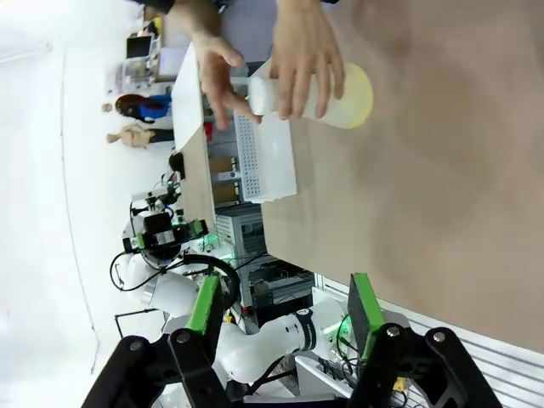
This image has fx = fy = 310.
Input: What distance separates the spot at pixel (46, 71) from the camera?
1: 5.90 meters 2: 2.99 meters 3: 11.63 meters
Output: 2
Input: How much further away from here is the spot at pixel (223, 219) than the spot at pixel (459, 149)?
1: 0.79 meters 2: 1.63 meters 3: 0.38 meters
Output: 2
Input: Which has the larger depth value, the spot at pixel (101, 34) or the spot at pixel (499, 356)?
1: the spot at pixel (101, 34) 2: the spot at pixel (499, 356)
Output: 1
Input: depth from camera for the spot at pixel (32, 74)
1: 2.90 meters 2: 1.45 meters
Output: 1
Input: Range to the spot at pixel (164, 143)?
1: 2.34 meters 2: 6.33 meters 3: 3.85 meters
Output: 3
